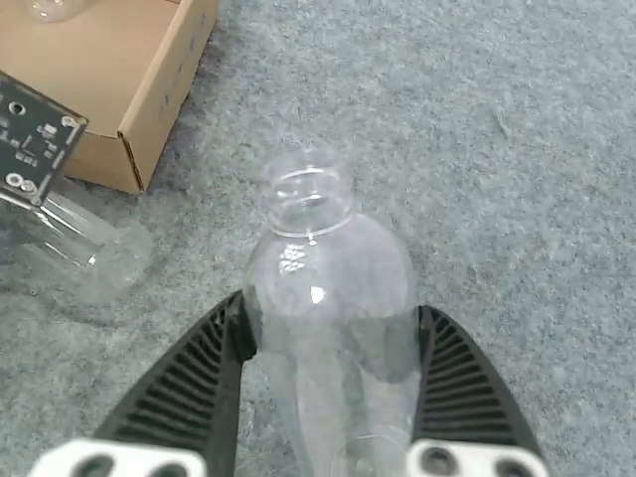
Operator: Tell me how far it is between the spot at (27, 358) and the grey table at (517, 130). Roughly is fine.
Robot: ~34 cm
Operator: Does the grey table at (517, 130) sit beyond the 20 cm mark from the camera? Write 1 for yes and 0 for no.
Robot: 1
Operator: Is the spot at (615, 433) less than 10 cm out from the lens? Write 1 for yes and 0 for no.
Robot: 0
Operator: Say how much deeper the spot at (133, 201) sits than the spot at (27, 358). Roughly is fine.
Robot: ~5 cm
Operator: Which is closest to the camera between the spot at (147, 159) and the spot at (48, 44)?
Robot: the spot at (147, 159)
